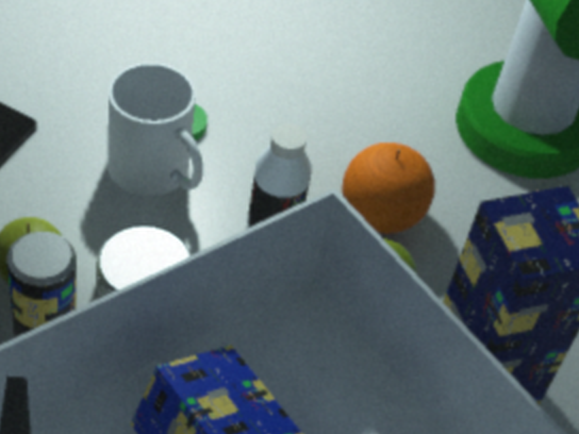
**How far would I have to move to get from the point at (367, 241) to the point at (505, 26) in a straight line?
1) 46.2 cm 2) 25.4 cm**
1)

**what depth is the point at (258, 249) at
1) 63.9 cm 2) 39.2 cm 3) 103.9 cm**
3)

**Report the point-to-point distance between the point at (150, 124) and the point at (473, 149).
1) 47.2 cm 2) 33.6 cm**
2)

**From this vantage point, how far off is the point at (424, 169)?
1) 115.2 cm 2) 28.3 cm 3) 232.5 cm 4) 57.1 cm**
1)

